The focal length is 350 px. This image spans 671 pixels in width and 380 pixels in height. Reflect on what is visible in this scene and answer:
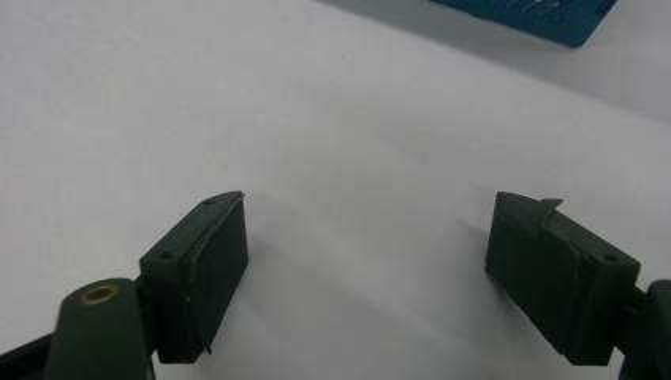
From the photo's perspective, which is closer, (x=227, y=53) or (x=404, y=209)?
(x=404, y=209)

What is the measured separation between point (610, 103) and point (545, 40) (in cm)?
3.8

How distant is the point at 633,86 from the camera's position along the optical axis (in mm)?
135

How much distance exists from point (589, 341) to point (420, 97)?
9.5cm

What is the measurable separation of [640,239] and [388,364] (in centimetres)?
8.9

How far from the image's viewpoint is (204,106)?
129 millimetres

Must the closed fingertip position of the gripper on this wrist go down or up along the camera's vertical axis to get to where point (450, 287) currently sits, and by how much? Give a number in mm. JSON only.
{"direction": "down", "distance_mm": 22}

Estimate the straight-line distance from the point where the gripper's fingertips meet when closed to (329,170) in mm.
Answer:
18

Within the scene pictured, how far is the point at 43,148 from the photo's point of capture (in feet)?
0.396

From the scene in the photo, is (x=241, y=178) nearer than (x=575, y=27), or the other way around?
(x=241, y=178)

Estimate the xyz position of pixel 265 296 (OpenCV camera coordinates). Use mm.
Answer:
(-20, 31, 99)

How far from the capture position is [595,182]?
116 mm

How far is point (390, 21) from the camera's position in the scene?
0.151m

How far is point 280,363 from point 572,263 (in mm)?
73

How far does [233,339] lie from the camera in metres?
0.094

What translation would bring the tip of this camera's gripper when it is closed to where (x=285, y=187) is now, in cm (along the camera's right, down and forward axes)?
(-2.5, -0.7, 0.3)

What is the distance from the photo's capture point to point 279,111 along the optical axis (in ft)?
0.422

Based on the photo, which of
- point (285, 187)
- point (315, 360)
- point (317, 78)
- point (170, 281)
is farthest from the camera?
point (317, 78)

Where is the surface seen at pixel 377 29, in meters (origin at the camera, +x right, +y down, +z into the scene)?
(0.018, -0.070, 0.149)

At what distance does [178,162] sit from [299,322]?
0.223 feet

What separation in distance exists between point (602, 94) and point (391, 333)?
124 millimetres

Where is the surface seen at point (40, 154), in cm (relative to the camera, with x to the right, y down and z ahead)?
(-10.3, -1.3, 11.9)

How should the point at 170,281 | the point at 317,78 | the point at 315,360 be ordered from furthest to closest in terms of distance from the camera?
the point at 317,78, the point at 315,360, the point at 170,281

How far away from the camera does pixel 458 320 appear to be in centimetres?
9.7

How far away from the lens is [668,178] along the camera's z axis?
0.385 ft

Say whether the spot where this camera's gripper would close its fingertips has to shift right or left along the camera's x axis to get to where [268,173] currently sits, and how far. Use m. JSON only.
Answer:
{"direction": "left", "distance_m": 0.031}

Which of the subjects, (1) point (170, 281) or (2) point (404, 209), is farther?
(2) point (404, 209)
